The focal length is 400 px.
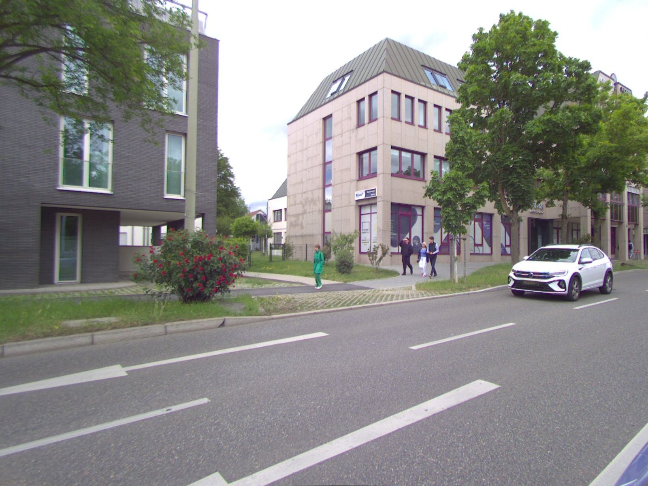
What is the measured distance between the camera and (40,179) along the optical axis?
47.8ft

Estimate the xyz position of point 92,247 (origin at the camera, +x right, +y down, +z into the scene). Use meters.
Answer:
(-9.29, 0.17, 16.65)

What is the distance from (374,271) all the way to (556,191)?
12.2 metres

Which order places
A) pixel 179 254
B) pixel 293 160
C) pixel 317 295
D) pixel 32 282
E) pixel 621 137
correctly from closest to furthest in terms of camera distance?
pixel 179 254
pixel 317 295
pixel 32 282
pixel 621 137
pixel 293 160

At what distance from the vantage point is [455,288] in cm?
1279

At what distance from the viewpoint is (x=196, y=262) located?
824 cm

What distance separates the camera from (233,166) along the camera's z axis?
5959cm

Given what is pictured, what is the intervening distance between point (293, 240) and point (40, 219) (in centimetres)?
1934

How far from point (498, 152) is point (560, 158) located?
14.4 ft

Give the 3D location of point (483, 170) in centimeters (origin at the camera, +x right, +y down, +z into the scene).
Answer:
(812, -356, 2008)

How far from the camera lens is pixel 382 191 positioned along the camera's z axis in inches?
920

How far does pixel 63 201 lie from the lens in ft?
48.9

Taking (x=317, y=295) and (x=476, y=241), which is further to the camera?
(x=476, y=241)

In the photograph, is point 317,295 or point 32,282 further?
point 32,282

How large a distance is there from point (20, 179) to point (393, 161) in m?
21.4

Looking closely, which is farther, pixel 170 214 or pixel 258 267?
pixel 258 267

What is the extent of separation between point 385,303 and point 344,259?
367 inches

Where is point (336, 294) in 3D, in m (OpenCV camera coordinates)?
(0.38, 1.47, 12.04)

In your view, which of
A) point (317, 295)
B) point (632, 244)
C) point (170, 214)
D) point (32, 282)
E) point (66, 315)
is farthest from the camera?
point (632, 244)

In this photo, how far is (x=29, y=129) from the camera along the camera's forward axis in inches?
567

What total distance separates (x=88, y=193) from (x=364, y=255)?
15.4 m

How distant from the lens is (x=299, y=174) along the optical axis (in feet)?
104

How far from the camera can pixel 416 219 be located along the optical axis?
25194 millimetres
